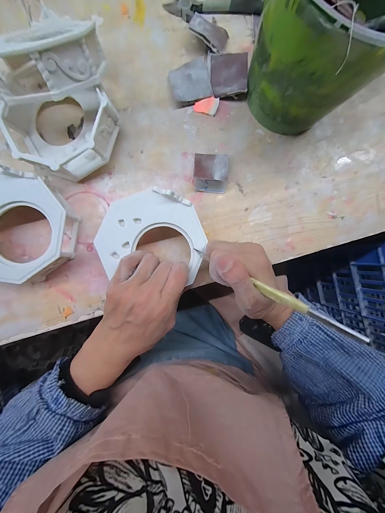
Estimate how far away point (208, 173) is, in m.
0.24
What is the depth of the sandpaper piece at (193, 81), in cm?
25.6
